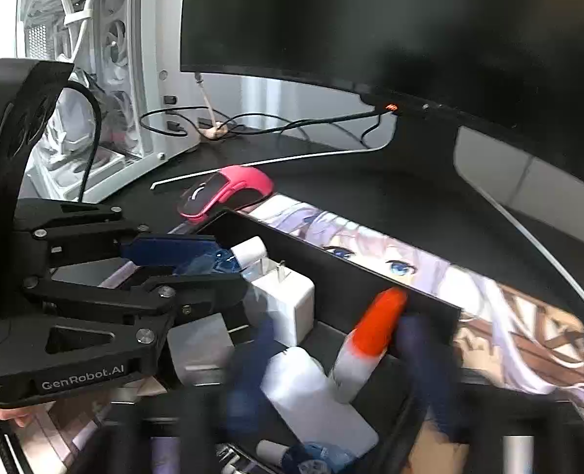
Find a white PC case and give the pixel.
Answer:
(99, 53)

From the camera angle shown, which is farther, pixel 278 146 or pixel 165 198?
pixel 278 146

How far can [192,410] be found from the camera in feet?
0.229

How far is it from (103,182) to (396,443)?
0.446m

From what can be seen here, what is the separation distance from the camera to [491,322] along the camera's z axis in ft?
0.680

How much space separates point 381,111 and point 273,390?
0.296m

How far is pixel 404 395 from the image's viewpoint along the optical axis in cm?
16.8

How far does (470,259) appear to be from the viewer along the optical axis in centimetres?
26.9

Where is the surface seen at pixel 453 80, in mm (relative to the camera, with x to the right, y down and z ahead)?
(120, -125, 185)

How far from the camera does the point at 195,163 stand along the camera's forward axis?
1.479 ft

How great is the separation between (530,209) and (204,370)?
46.0cm

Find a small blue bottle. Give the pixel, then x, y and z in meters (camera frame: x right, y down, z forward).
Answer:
(313, 463), at (0.006, 0.115, 0.121)

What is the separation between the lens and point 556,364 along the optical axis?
6.38 inches

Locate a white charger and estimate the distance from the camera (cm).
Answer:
[289,302], 17.2 cm

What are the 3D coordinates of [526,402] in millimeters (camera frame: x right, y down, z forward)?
(63, 47, 54)

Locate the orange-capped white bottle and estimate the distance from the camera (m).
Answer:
(367, 336), 0.126 m

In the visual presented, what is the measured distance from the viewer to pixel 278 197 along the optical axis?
363mm

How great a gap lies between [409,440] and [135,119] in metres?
0.481

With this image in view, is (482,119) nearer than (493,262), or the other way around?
(482,119)

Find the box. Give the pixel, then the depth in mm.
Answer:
(328, 263), 178 mm

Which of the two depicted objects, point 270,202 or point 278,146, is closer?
point 270,202

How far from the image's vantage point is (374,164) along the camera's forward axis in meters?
0.412
